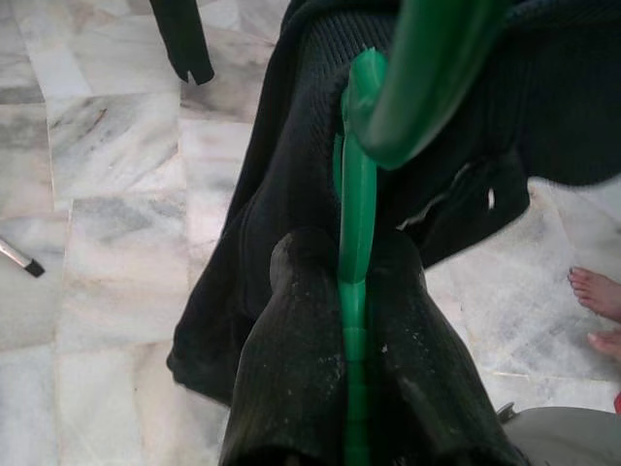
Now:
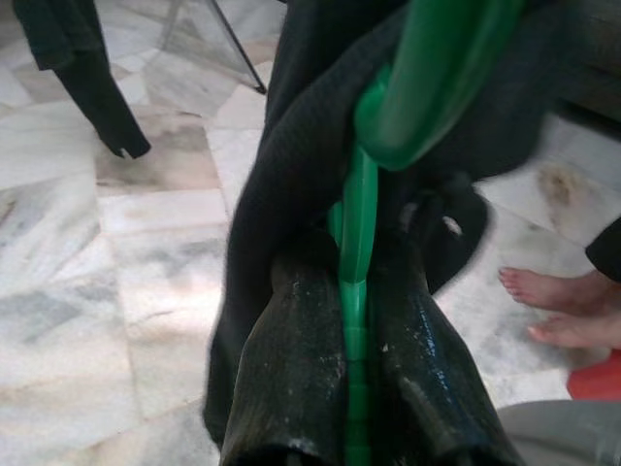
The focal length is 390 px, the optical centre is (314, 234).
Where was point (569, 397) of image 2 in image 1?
[613, 410]
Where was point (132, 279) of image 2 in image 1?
[201, 203]
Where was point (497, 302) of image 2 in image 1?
[559, 301]
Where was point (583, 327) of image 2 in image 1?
out of view
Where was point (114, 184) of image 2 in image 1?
[196, 108]
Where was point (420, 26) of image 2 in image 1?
on the gripper
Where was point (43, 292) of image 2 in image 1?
[121, 199]
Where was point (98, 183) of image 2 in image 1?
[181, 105]
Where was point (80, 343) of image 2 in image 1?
[147, 252]
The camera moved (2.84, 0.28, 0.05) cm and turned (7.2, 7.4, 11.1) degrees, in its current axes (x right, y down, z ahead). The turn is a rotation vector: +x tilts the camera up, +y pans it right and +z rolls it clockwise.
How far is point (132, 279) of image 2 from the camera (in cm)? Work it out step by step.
Same point in image 1: (201, 203)
Lens distortion: small
Without the rotation = (201, 203) rotated by (-7.2, -7.4, -11.1) degrees = (145, 280)
Shift in x = 145 - 132 = 13 px
Pixels from centre = 145 - 314 = -169 px
Depth = (focal length × move right - pixels from centre × move ahead) / shift = (390 × 2.84 - (-169) × 0.05) / 13 = (1107.6 - (-8.45)) / 13 = 1116.05 / 13 = 85.8 cm
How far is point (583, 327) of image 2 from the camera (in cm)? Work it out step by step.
Same point in image 1: out of view, so can't triangulate
Depth by eye ≈ 81.4 cm
